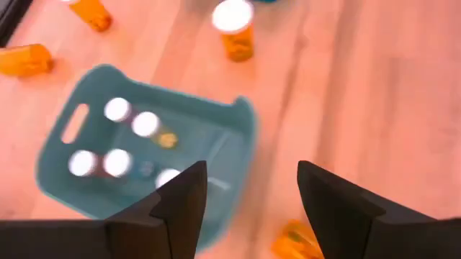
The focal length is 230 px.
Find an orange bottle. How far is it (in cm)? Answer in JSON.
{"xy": [26, 60], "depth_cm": 34.6}
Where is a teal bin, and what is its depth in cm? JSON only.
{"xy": [213, 126], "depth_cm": 29.2}
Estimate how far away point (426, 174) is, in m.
0.241
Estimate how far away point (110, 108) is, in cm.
25.0
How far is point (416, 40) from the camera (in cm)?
28.3
